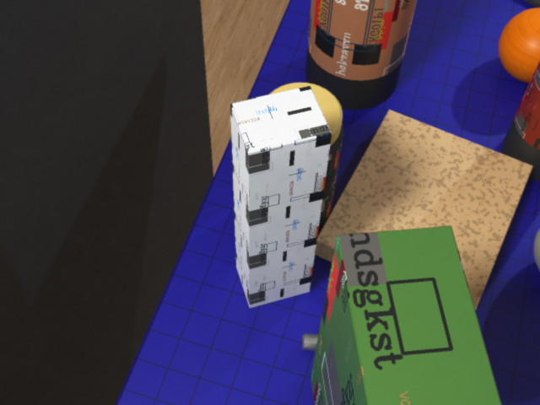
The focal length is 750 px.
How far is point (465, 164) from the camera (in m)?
0.628
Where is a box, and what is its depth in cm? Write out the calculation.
Pixel: (431, 193)
Opposite edges: (349, 181), (502, 241)
Size in pixels = sqrt((502 - 349)^2 + (241 - 181)^2) = 164 px
Real size ≈ 13.0 cm
Distance from the camera = focal length * real size / size in pixels = 750 * 13.0 / 164 = 59.5 cm
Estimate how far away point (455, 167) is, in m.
0.626
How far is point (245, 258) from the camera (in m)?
0.527
